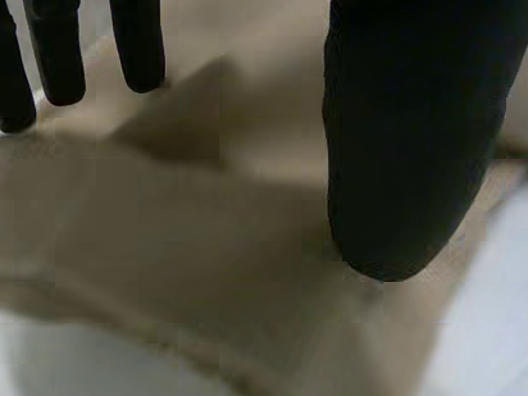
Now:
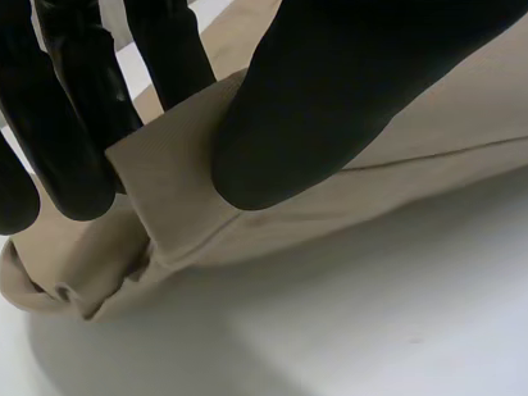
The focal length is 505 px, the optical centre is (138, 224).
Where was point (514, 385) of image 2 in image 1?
out of view
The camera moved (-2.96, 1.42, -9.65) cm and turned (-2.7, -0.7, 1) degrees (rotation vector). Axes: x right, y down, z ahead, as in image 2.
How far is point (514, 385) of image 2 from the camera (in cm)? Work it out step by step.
Same point in image 1: out of view, so can't triangulate
Depth ≈ 14.9 cm
